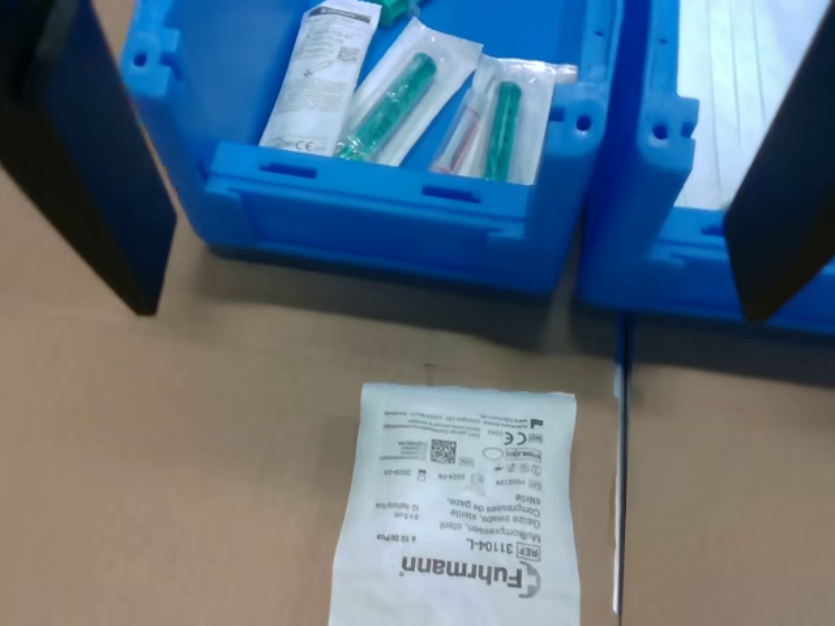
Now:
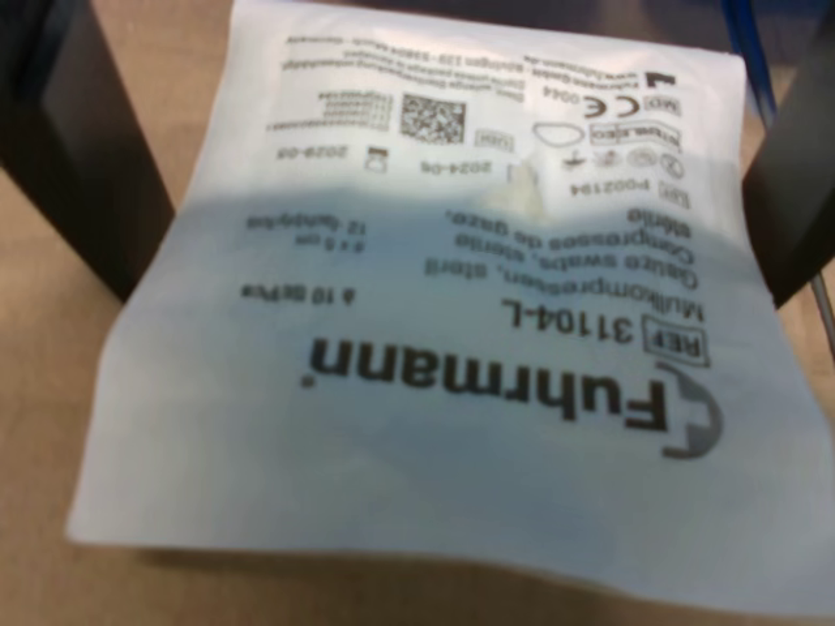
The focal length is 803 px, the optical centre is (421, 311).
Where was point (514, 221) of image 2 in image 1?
[473, 500]
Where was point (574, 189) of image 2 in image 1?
[497, 482]
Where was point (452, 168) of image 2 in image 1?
[450, 476]
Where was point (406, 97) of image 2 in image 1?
[432, 441]
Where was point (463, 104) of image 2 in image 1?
[455, 442]
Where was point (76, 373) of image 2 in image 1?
[304, 541]
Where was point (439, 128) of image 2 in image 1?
[445, 455]
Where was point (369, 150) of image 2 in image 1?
[419, 471]
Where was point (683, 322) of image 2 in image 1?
[531, 543]
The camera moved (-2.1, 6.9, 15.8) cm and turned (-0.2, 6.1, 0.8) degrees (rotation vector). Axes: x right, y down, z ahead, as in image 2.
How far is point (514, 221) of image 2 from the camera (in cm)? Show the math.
Same point in image 1: (473, 500)
Lens distortion: small
Corrected for the turn = (473, 500) rotated by (0.2, -6.1, -0.8) degrees = (390, 497)
Disparity in y = 497 − 221 = 276 px
Pixels from centre = 497 − 311 = 186 px
Depth = (focal length × move down − pixels from centre × move ahead) ÷ disparity = (803 × 6.9 − 186 × 15.8) ÷ 276 = (5540.7 − 2938.8) ÷ 276 = 2601.9 ÷ 276 = 9.4 cm
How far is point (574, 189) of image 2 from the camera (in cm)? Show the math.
Same point in image 1: (497, 482)
Lens distortion: small
Corrected for the turn = (497, 482) rotated by (0.2, -6.1, -0.8) degrees = (414, 478)
Disparity in y = 478 − 189 = 289 px
Pixels from centre = 478 − 311 = 167 px
Depth = (focal length × move down − pixels from centre × move ahead) ÷ disparity = (803 × 6.9 − 167 × 15.8) ÷ 289 = (5540.7 − 2638.6) ÷ 289 = 2902.1 ÷ 289 = 10.0 cm
